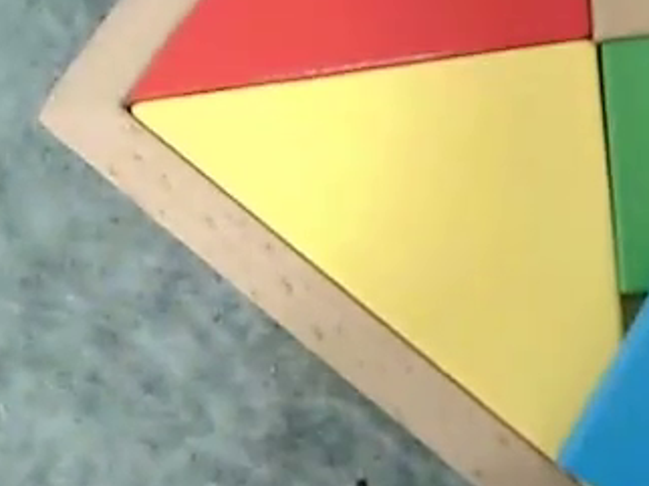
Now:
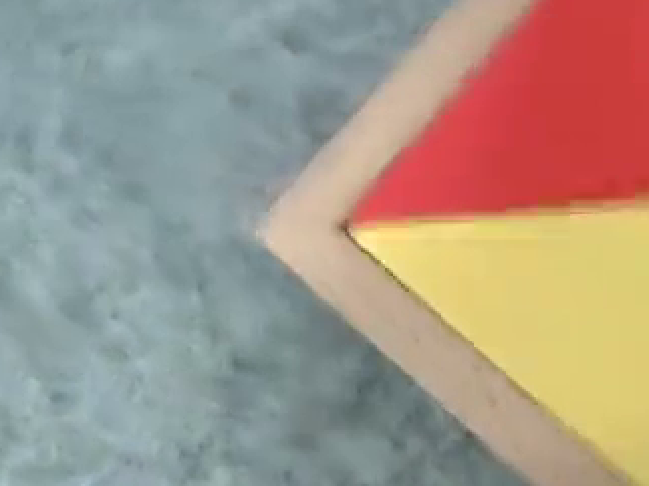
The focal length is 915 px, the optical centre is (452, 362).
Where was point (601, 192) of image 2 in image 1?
[385, 56]
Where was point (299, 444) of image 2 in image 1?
[102, 347]
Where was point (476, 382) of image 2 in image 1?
[272, 265]
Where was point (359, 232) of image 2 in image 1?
[142, 110]
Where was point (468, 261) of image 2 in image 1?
[255, 137]
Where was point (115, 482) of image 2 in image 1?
out of view
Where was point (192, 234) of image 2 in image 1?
out of view
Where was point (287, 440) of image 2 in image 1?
[90, 344]
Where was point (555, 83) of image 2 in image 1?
out of view
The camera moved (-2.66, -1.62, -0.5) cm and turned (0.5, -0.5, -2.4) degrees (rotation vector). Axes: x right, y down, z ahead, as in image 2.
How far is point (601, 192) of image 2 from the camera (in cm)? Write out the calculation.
Match in image 1: (385, 56)
Lens distortion: small
With the camera's turn undone = (385, 56) rotated by (-0.5, 0.5, 2.4) degrees = (406, 63)
Parallax in x = 406 - 601 = -195 px
Pixels from centre = 406 - 452 = -46 px
Depth = (focal length * move right - pixels from centre * move ahead) / parallax = (915 * (-2.66) - (-46) * (-0.5)) / (-195) = (-2433.9 - 23) / (-195) = -2456.9 / (-195) = 12.6 cm
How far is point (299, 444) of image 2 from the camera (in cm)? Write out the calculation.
Match in image 1: (102, 347)
Lens distortion: small
With the camera's turn undone = (102, 347) rotated by (-0.5, 0.5, 2.4) degrees = (112, 341)
Parallax in x = 112 - 299 = -187 px
Pixels from centre = 112 - 452 = -340 px
Depth = (focal length * move right - pixels from centre * move ahead) / parallax = (915 * (-2.66) - (-340) * (-0.5)) / (-187) = (-2433.9 - 170) / (-187) = -2603.9 / (-187) = 13.9 cm
